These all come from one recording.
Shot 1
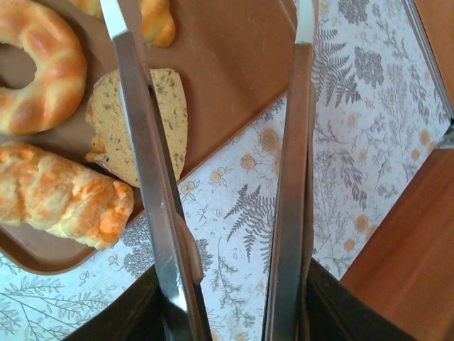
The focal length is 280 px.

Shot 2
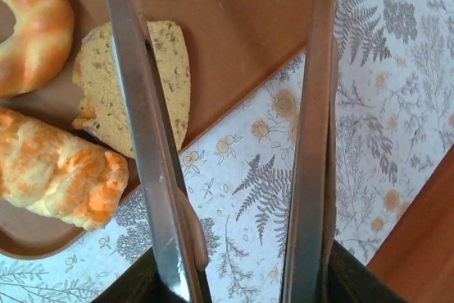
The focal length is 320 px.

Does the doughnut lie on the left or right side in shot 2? Left.
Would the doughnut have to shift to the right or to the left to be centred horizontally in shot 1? Right.
